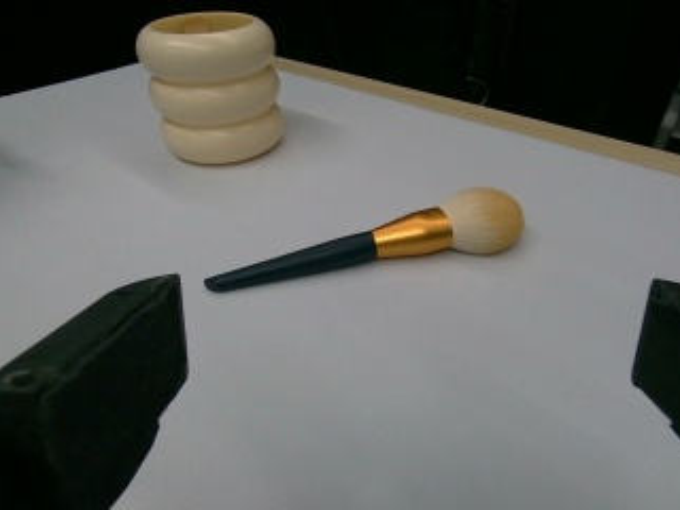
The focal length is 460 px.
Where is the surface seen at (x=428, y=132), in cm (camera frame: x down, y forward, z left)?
(-11.3, 42.4, -8.2)

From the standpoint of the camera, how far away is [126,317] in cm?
7.4

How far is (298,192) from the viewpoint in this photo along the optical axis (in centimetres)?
34.6

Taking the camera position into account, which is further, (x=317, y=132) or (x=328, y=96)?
(x=328, y=96)

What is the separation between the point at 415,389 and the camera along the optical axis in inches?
8.10

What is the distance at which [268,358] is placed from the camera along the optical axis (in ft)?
0.735

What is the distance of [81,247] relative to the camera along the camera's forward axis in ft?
0.993

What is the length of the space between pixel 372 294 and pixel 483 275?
0.217ft

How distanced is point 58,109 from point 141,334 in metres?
0.526

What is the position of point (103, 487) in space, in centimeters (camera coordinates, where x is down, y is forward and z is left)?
(3.3, 6.7, 3.4)

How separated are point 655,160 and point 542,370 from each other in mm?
322

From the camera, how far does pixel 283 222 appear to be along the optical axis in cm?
31.6

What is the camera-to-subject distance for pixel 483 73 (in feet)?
5.598

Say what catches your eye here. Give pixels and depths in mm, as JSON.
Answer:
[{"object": "makeup brush", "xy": [370, 249], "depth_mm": 269}]

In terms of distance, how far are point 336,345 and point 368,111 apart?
30.6 centimetres

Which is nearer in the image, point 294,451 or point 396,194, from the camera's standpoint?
point 294,451

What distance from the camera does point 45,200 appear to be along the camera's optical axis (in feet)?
1.151

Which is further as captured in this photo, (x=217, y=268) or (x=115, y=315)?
(x=217, y=268)
